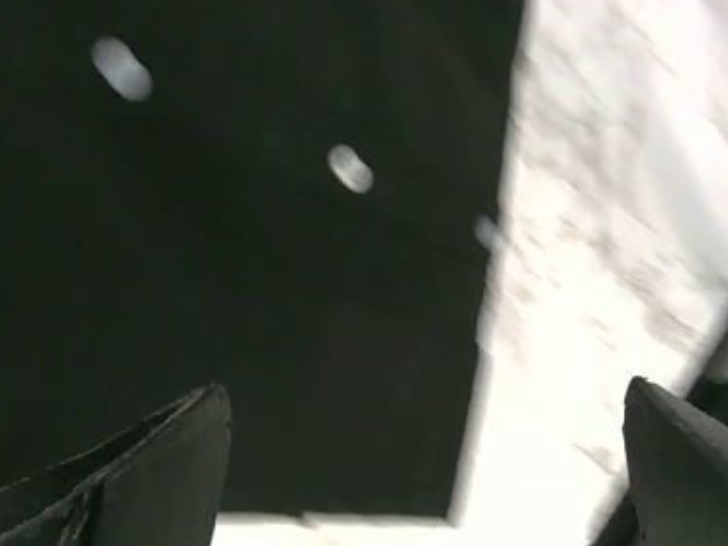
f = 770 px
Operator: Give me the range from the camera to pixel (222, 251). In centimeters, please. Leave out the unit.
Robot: 28.0
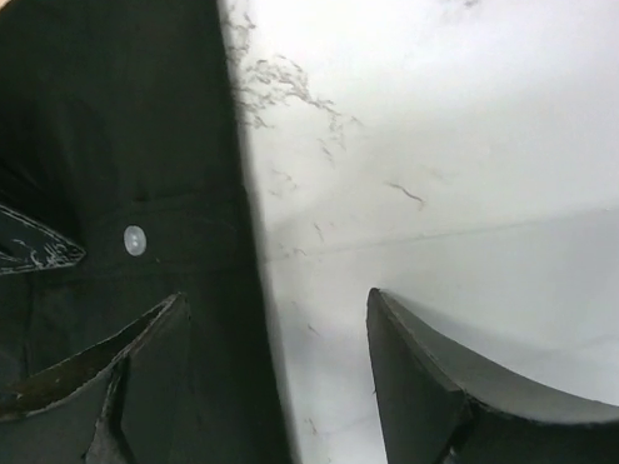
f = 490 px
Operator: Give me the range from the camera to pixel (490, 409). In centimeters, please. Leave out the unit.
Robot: 6.4
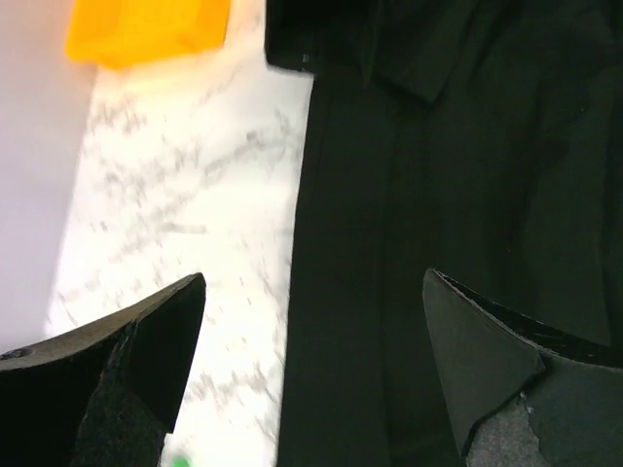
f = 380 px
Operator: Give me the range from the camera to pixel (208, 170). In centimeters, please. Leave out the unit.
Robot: 45.3
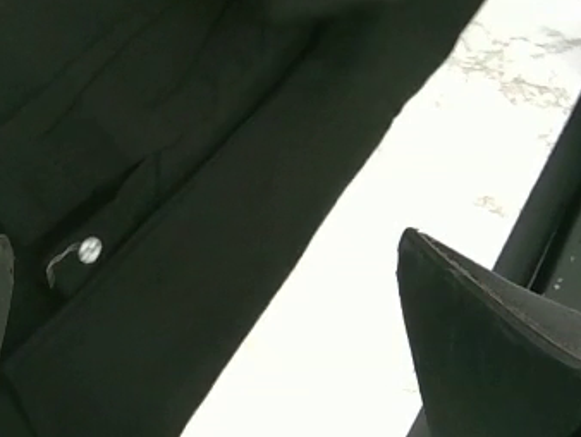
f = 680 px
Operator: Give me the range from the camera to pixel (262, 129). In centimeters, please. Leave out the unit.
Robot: 43.4
